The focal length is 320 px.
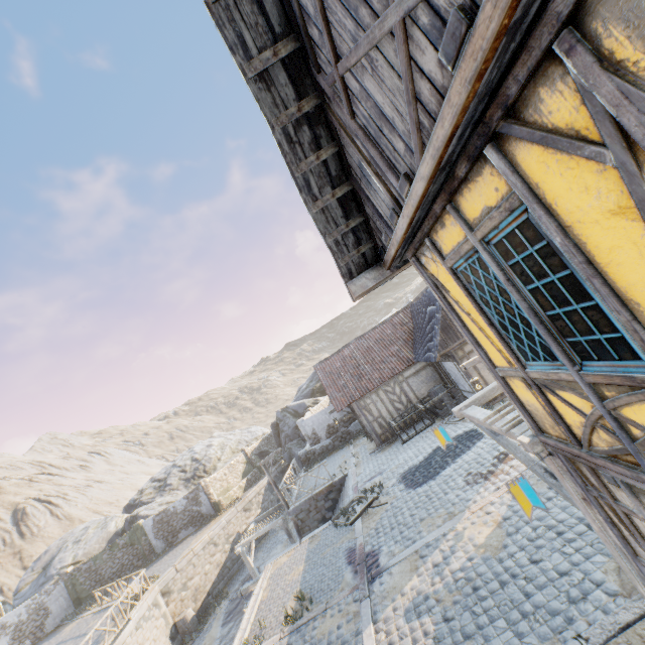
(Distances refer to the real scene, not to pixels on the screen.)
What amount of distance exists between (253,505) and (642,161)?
104ft

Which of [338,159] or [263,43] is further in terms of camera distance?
[338,159]

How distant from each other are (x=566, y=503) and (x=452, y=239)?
7240mm

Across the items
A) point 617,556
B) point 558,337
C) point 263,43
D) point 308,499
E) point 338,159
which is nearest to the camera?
point 558,337

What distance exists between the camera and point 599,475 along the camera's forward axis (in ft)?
11.1

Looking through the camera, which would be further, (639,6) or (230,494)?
(230,494)

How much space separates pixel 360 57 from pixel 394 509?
40.2 ft

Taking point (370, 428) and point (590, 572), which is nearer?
point (590, 572)

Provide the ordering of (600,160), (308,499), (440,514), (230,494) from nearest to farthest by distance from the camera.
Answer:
(600,160) → (440,514) → (308,499) → (230,494)

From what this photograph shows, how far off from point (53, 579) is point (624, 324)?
4093 centimetres

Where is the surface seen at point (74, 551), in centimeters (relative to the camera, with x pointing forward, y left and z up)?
(2900, 2234, -2062)

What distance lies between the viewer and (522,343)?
10.4ft

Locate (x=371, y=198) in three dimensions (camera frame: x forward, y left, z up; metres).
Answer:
(3.79, -0.57, 1.46)

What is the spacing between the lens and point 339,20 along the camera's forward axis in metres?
2.35

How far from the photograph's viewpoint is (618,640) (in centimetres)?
436

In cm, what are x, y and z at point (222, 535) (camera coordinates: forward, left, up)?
(2419, 752, -1599)

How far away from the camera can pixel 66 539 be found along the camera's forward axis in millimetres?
32719

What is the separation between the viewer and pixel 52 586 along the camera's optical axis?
26.1 m

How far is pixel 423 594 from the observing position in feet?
23.0

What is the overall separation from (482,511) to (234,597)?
19.3m

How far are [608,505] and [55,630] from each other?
124 feet

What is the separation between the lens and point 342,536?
11.6 metres

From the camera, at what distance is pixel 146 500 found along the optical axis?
34469mm
